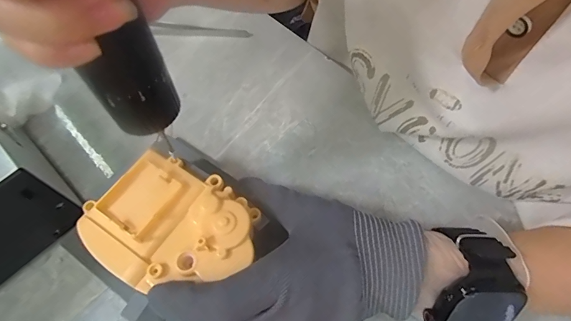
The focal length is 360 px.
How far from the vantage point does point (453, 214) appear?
0.263 metres

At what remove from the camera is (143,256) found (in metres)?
0.201

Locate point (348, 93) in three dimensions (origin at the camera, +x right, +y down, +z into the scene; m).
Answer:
(0.054, -0.059, 0.315)

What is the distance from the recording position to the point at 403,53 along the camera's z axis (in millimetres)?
230

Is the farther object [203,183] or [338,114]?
[338,114]

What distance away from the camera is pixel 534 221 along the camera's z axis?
253 millimetres

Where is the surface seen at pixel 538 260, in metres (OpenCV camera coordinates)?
(0.153, 0.061, 0.220)

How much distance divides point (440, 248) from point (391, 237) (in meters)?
0.027

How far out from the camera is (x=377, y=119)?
0.274 m

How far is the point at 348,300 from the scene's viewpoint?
192mm

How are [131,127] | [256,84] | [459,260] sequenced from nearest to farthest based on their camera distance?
[131,127]
[459,260]
[256,84]

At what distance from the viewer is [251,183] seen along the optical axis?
0.238 m

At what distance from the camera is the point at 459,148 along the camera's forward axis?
0.254 m

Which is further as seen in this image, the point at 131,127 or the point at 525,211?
the point at 525,211

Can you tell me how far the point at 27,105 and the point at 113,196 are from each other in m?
0.167

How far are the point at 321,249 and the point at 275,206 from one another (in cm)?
4.3

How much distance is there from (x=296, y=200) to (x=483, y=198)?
147mm

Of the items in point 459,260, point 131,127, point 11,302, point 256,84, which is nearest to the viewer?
point 131,127

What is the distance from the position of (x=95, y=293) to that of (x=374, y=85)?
243mm

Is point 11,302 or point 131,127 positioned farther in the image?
point 11,302

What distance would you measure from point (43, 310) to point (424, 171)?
11.38 inches

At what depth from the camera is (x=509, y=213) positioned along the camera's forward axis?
268 millimetres

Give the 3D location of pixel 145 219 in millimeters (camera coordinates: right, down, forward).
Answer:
(-80, 34, 208)
